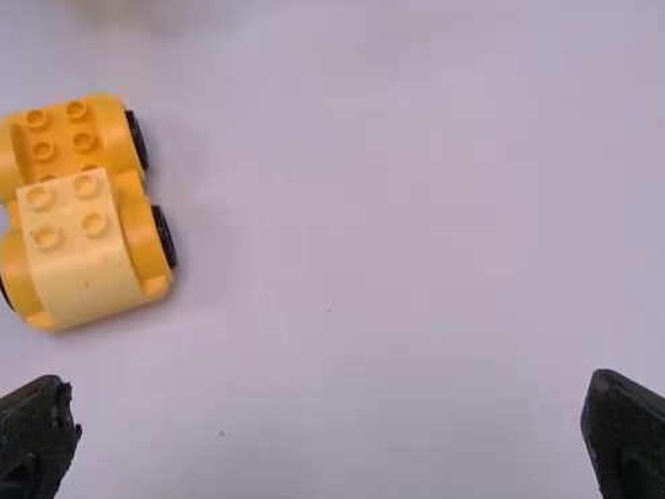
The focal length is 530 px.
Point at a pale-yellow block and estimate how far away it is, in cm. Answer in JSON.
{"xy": [85, 279], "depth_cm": 18.3}
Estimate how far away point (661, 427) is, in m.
0.073
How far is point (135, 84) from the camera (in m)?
0.257
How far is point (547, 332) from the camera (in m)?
0.230
